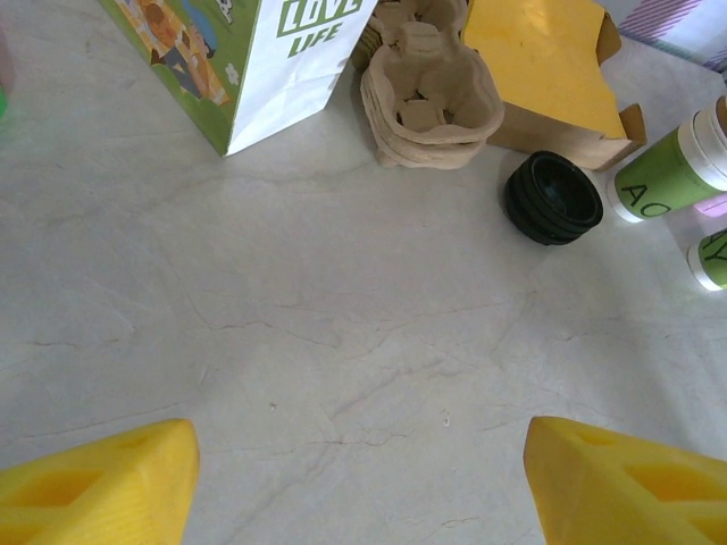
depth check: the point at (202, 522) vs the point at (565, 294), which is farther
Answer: The point at (565, 294)
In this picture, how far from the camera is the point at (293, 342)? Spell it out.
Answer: Thirty-two centimetres
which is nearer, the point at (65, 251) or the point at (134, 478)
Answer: The point at (134, 478)
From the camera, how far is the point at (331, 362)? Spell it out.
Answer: Thirty-three centimetres
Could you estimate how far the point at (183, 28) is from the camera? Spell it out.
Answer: Thirty centimetres
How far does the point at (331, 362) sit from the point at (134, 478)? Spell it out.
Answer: Twenty-six centimetres
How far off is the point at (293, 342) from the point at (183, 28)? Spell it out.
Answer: Twenty-three centimetres
